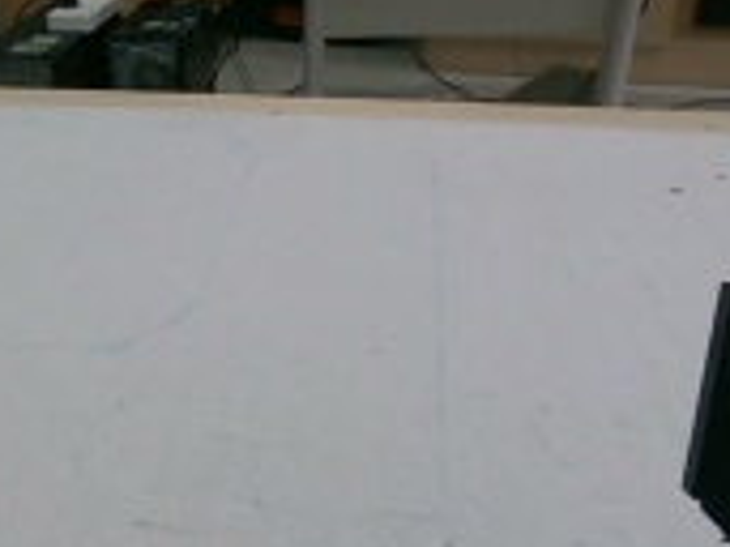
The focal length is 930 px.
Operator: camera to pixel column 194, row 348 distance pls
[centimeters]
Robot: 27.4 centimetres
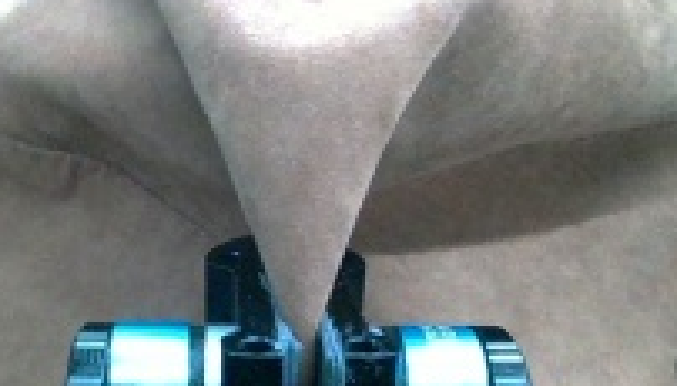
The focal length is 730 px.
Operator: camera to pixel column 430, row 347 distance pls
[centimeters]
Robot: 8.6 centimetres
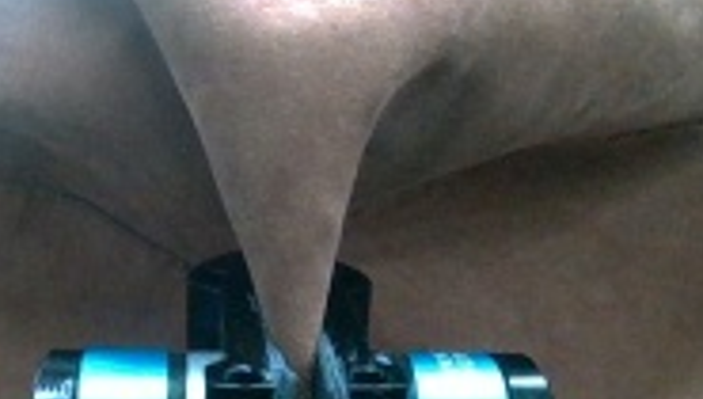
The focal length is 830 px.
Operator: camera to pixel column 161, row 131 distance pls
[centimeters]
Robot: 11.1 centimetres
